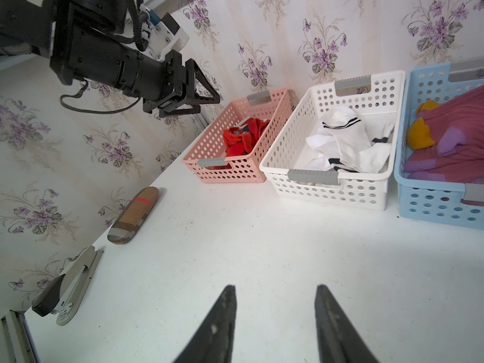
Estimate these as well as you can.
distance gripper fingertips→the blue basket at pixel (x=435, y=210)?
[A] 6.4 inches
[B] 10.4 inches
B

What direction, left or right, puts the gripper in line with the white basket at pixel (x=325, y=191)?
[A] left
[B] right
B

How far does the hand have to reach forward to get level with the white basket at pixel (x=325, y=191)?
[A] 4.3 inches
[B] 8.9 inches
B

